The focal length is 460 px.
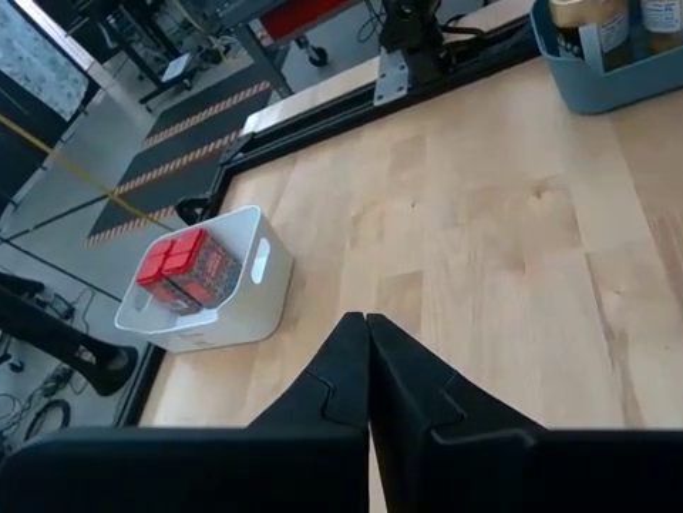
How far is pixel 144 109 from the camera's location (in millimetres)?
4424

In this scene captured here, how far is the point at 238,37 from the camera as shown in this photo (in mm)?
2278

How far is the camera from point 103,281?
2680 mm

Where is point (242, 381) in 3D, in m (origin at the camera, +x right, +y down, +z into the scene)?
(-0.106, 0.133, 0.487)

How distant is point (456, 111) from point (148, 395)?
516mm

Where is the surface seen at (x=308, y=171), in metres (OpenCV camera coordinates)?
(-0.049, -0.123, 0.670)

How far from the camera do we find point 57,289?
2.950m

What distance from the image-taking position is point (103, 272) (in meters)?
2.746

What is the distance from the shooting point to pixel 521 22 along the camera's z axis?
1.964 ft

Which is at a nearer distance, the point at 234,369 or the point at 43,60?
the point at 234,369

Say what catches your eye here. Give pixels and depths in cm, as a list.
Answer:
- white bin (239, 294): 45.5 cm

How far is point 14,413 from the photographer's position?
2.313 meters

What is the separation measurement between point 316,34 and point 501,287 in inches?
127.41

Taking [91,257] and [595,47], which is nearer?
[595,47]

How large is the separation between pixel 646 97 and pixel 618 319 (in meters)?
0.239

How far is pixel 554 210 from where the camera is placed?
1.387 ft

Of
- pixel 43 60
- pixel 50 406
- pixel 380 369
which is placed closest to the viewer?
pixel 380 369

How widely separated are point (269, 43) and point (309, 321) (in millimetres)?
2294
